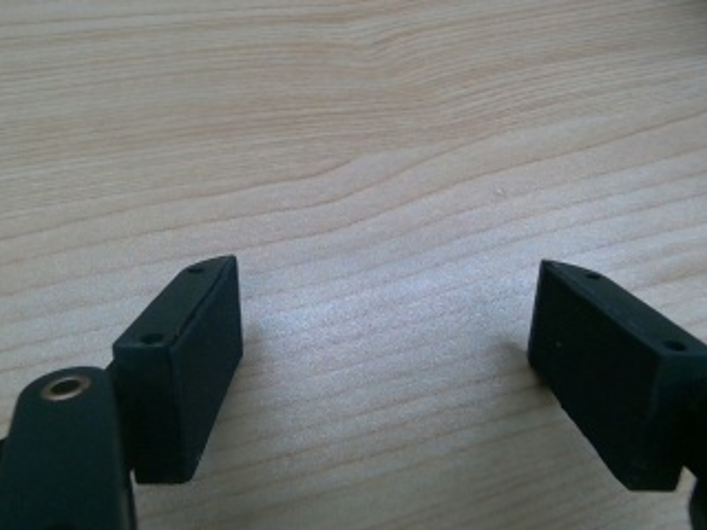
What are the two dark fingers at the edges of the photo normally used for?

Gripping and holding objects

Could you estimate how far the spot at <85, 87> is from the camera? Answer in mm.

151 millimetres.

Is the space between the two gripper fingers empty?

Yes, there is nothing held between the fingers.

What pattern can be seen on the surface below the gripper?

Wavy wood grain lines

